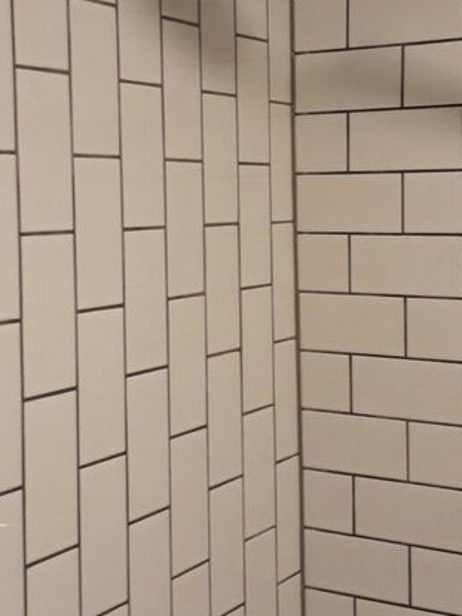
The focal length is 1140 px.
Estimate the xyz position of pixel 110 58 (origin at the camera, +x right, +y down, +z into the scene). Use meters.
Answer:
(-0.12, -0.25, 1.15)

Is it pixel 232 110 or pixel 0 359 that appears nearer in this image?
pixel 0 359

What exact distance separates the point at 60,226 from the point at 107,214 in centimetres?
8

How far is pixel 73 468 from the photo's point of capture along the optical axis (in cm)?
113

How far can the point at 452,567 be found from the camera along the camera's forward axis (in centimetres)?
143

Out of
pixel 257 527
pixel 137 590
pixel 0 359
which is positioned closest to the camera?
pixel 0 359

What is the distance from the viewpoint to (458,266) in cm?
140

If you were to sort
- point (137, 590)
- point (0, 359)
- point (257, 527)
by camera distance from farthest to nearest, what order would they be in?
point (257, 527)
point (137, 590)
point (0, 359)

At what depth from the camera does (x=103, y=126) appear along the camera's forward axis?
3.76ft

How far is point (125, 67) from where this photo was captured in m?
1.17

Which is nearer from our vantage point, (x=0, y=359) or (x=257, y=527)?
(x=0, y=359)

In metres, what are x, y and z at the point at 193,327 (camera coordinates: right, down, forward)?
(-0.04, 0.02, 1.30)

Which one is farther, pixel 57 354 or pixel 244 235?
pixel 244 235

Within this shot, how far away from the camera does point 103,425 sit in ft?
3.82

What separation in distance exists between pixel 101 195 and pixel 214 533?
45cm

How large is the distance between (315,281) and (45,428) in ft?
1.74

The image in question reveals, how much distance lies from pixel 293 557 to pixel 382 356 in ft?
0.98

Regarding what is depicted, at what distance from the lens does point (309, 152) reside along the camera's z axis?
4.90 feet

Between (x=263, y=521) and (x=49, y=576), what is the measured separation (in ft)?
1.36

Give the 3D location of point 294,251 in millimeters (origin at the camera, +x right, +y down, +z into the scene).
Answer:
(86, -76, 1519)

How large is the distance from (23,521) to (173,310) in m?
0.31

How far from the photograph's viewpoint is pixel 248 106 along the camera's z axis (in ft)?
4.59

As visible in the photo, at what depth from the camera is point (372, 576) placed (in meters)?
1.49
